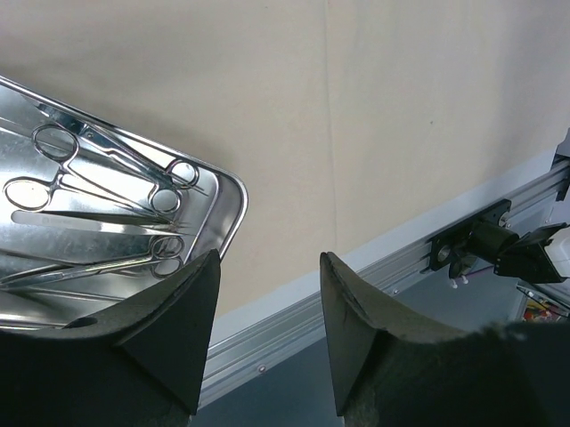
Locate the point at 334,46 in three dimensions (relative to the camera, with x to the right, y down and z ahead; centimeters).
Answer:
(4.7, -15.8, 32.1)

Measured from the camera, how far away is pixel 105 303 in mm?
306

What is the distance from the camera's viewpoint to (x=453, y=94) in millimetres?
433

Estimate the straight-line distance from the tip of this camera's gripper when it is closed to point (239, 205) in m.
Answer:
0.161

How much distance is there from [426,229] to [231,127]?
35.8 cm

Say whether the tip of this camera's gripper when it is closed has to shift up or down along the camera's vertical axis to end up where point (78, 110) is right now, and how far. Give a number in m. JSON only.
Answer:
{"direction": "up", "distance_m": 0.084}

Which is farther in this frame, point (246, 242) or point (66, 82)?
point (246, 242)

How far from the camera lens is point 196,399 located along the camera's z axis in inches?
4.35

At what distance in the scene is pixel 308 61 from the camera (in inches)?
12.36

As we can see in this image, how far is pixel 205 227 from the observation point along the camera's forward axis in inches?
12.93

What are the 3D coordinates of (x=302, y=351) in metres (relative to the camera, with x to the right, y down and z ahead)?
(0.027, 0.189, 0.491)

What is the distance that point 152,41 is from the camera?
24.6cm

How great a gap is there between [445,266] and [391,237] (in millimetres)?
190

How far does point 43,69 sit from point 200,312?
208 mm

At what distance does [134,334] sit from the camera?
0.065 m

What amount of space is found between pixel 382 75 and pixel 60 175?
31.1 centimetres

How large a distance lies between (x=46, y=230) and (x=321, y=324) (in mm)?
351

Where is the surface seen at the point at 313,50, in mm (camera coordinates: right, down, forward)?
(27, -150, 312)

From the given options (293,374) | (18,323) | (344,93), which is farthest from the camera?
(293,374)

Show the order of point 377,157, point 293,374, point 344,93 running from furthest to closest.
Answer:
point 293,374
point 377,157
point 344,93

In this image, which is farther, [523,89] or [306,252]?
[523,89]

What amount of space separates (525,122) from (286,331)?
19.43 inches

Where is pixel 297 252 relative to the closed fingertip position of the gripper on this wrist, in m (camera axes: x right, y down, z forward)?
(0.021, 0.023, 0.255)

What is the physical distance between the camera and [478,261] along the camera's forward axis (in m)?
0.661

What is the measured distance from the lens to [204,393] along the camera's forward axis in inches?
16.63

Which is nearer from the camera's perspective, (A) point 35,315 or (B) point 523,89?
(A) point 35,315

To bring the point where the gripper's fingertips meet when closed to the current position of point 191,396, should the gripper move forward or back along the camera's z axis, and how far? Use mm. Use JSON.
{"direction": "back", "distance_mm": 44}
